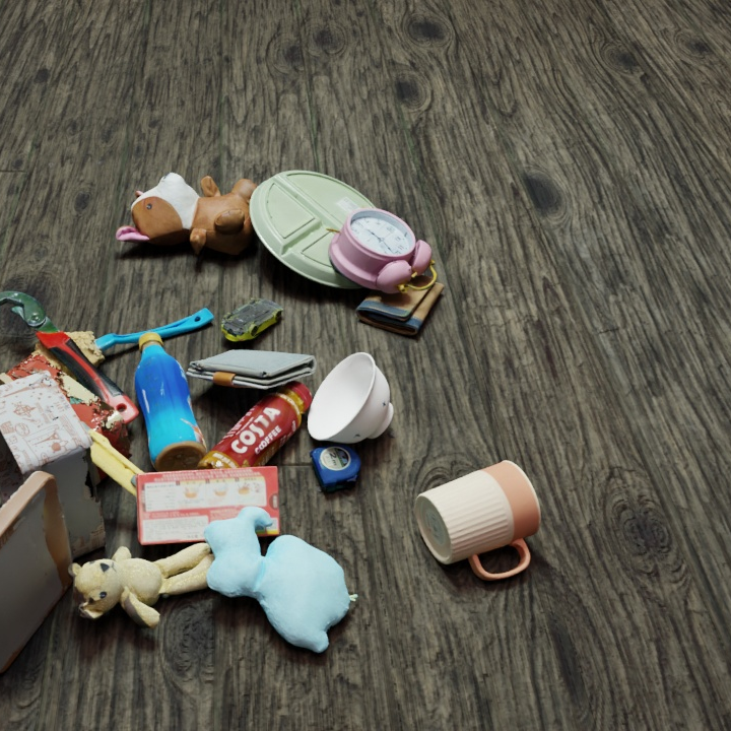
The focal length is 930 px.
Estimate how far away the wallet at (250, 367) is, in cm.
114.8
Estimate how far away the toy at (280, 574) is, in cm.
94.9
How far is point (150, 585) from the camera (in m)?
0.915
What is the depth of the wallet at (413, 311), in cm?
129.7
